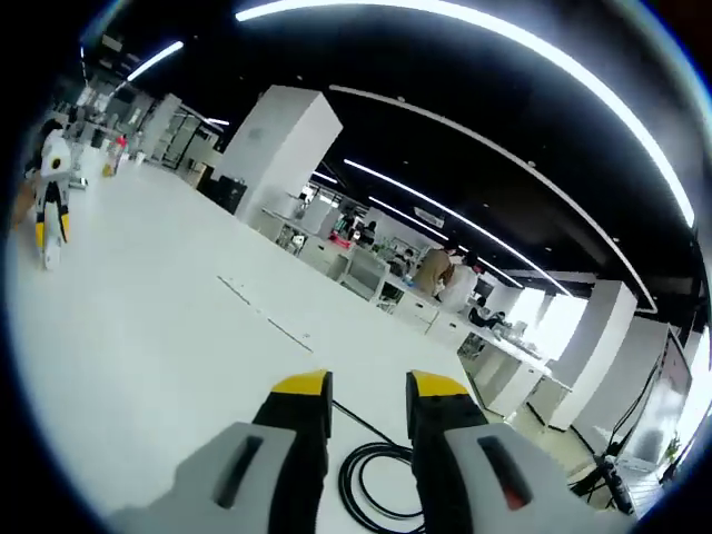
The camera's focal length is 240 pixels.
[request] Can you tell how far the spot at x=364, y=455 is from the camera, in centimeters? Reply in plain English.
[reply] The spot at x=364, y=455 lies at roughly 24.0 centimeters from the camera.
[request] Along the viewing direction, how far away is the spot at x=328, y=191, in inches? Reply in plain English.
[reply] The camera is separated from the spot at x=328, y=191 by 180.6 inches.
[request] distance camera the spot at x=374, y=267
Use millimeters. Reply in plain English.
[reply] In camera coordinates, the spot at x=374, y=267 has a depth of 2161 millimeters.
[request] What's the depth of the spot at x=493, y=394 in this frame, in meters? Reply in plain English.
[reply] The range from the camera to the spot at x=493, y=394 is 2.330 meters.
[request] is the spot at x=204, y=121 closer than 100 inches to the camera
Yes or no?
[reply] no
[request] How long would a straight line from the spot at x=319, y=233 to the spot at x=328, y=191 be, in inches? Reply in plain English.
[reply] The distance of the spot at x=319, y=233 from the spot at x=328, y=191 is about 89.8 inches.
